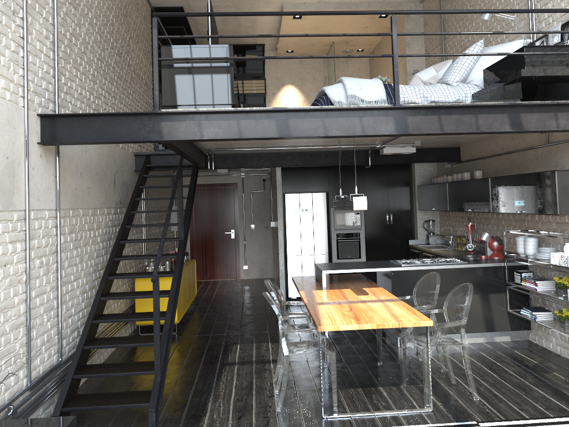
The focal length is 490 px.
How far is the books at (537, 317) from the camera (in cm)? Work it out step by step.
Opposite edges: (521, 314), (553, 315)
Actual span ≈ 34.6 cm
Apparent span = sqrt((553 - 521)^2 + (315 - 314)^2) = 32 px
Distance from the camera = focal length * actual span / apparent span = 490 * 34.6 / 32 = 529.8 cm
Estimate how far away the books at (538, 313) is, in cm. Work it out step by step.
Opposite edges: (521, 310), (552, 312)
Actual span ≈ 34.0 cm
Apparent span = sqrt((552 - 521)^2 + (312 - 310)^2) = 31 px
Distance from the camera = focal length * actual span / apparent span = 490 * 34.0 / 31 = 537.4 cm
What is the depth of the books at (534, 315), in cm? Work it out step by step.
Opposite edges: (521, 314), (552, 316)
Actual span ≈ 34.5 cm
Apparent span = sqrt((552 - 521)^2 + (316 - 314)^2) = 31 px
Distance from the camera = focal length * actual span / apparent span = 490 * 34.5 / 31 = 545.3 cm
